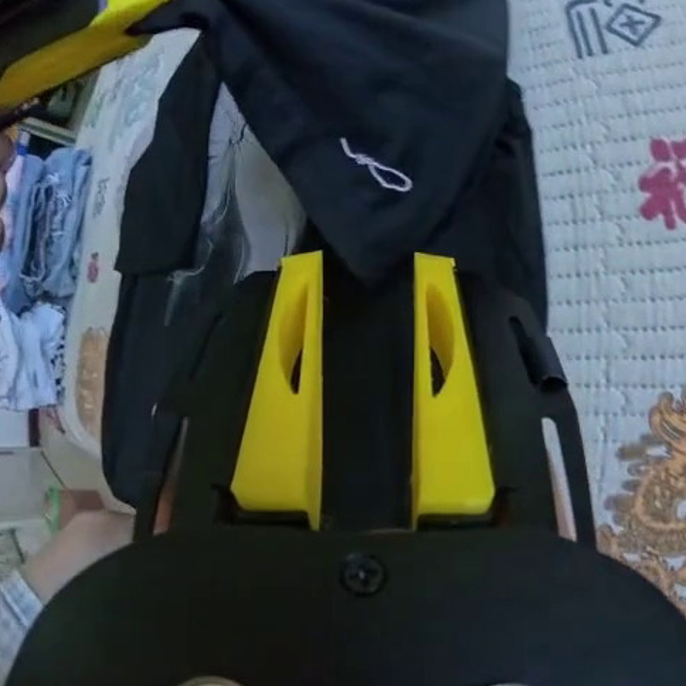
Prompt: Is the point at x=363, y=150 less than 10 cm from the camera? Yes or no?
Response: No

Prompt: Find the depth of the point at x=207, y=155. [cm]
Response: The point at x=207, y=155 sits about 31.1 cm away.

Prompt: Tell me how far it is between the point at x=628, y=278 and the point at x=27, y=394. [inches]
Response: Roughly 29.8 in.

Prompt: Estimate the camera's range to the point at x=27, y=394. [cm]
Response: Around 53.9 cm.

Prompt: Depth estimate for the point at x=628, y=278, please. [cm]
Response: It's roughly 14.3 cm from the lens.

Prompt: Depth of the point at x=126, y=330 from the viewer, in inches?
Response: 15.7 in or so.

